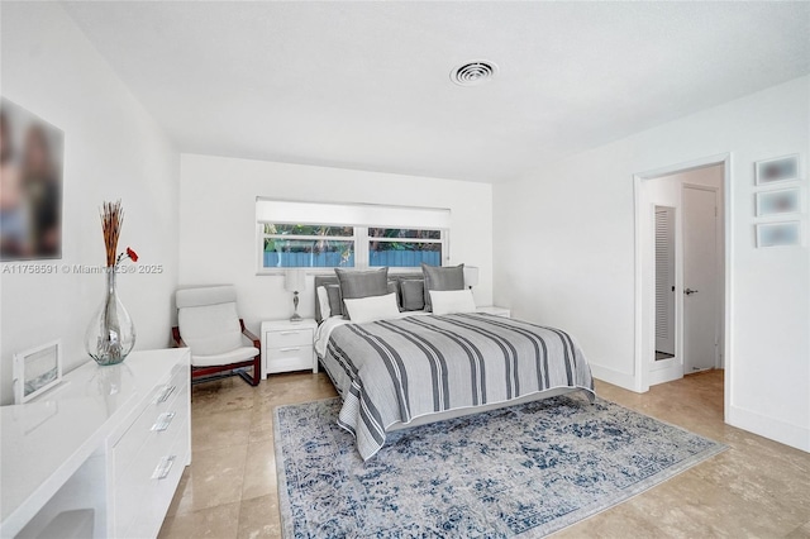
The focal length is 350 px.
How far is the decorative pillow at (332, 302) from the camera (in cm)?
404.7
